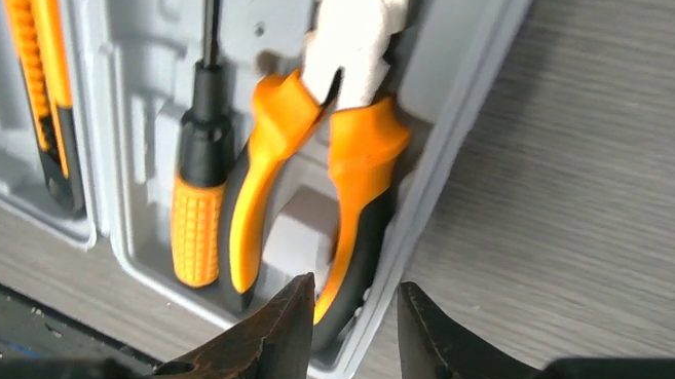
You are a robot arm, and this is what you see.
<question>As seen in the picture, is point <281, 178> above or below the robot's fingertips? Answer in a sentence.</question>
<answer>In the picture, point <281, 178> is above the robot's fingertips.</answer>
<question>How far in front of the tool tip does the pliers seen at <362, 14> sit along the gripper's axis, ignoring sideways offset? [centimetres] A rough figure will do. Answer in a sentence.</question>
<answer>Moving straight along its axis, the tool tip reaches the level of the pliers seen at <362, 14> after 3 cm.</answer>
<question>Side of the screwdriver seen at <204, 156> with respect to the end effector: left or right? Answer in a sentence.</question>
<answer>To reach the screwdriver seen at <204, 156>, the hand has to go left.</answer>
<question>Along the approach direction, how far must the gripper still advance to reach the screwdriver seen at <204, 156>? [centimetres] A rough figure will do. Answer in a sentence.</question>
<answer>Looking down the gripper's axis, the fingertips are behind the screwdriver seen at <204, 156> by 4 cm.</answer>
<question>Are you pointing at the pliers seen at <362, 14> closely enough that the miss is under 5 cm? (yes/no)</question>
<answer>No</answer>
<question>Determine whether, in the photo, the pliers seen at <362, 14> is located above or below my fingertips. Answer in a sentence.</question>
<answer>In the photo, the pliers seen at <362, 14> is above the fingertips.</answer>
